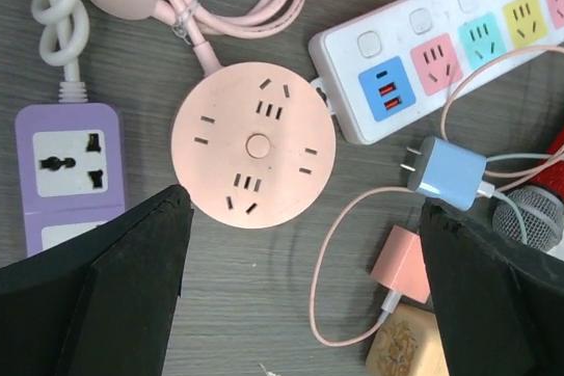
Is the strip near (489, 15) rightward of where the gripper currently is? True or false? true
